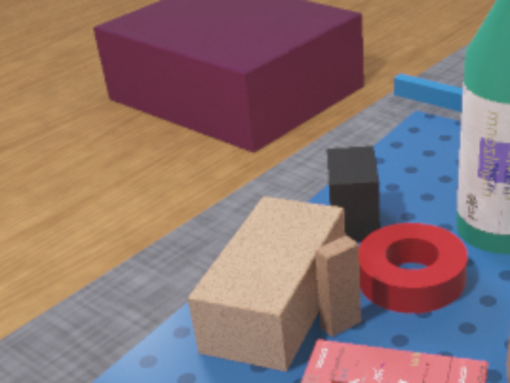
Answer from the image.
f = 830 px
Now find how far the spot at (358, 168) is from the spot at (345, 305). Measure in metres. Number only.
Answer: 0.105
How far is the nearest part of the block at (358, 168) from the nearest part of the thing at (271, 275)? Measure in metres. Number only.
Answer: 0.015
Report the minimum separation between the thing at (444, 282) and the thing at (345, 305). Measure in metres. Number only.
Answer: 0.016
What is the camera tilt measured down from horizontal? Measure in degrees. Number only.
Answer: 31
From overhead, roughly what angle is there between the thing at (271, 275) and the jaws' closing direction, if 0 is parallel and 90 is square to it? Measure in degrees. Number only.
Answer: 74
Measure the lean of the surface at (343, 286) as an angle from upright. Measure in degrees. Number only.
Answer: 0
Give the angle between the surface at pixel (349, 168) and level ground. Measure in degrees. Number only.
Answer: 0
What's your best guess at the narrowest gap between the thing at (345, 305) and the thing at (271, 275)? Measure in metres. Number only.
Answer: 0.006
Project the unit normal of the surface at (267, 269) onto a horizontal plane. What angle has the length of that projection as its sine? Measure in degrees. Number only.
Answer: 0
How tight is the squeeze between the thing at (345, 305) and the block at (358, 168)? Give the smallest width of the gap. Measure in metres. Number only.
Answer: 0.070
